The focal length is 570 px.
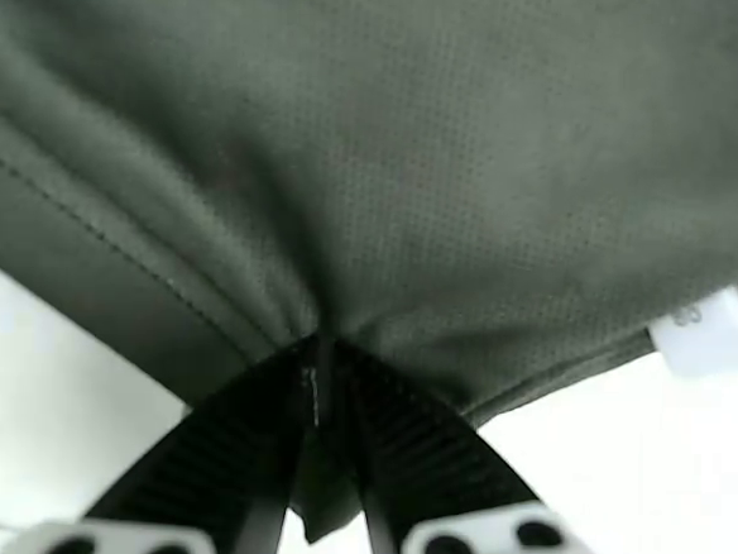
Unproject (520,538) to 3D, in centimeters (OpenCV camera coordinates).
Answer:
(2.0, 3.5, 7.8)

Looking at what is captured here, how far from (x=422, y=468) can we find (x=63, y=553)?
0.051m

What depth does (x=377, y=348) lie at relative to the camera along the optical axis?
133mm

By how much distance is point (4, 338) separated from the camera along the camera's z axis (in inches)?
4.54

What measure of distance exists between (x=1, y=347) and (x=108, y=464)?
0.036 meters

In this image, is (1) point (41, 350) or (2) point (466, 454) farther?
(1) point (41, 350)

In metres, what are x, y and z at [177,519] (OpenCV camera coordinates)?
(-0.027, 0.034, 0.081)

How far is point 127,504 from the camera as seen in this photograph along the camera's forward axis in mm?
82

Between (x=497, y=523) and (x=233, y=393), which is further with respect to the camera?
(x=233, y=393)

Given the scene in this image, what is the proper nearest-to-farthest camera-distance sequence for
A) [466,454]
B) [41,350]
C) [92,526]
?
1. [92,526]
2. [466,454]
3. [41,350]

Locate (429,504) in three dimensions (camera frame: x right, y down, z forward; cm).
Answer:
(0.9, 3.4, 8.5)

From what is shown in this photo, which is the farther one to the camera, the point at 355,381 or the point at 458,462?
the point at 355,381

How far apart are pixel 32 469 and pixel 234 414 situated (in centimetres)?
6.3

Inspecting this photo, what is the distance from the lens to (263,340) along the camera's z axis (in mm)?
128

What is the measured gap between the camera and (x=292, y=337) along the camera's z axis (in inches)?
5.14

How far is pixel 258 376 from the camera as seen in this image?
4.50 inches

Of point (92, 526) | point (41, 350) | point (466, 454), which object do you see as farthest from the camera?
point (41, 350)

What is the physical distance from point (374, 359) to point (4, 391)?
7.9 cm

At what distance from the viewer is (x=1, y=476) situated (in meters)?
0.130

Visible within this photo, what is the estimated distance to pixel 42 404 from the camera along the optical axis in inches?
4.85

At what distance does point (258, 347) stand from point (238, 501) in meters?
0.046

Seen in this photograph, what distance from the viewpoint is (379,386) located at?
0.112 meters

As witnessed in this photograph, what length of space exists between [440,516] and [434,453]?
0.53 inches
